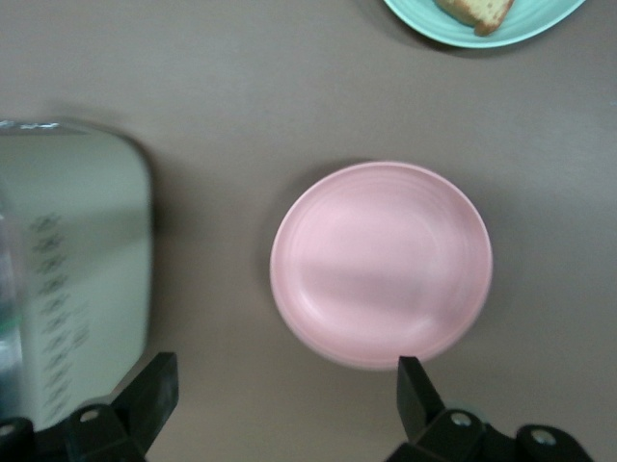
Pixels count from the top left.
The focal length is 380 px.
the pale pink plate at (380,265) left or right of hand:
Right
the toaster left or right of hand:
Left
the pale pink plate ahead of fingertips along the gripper's axis:
19.9 centimeters
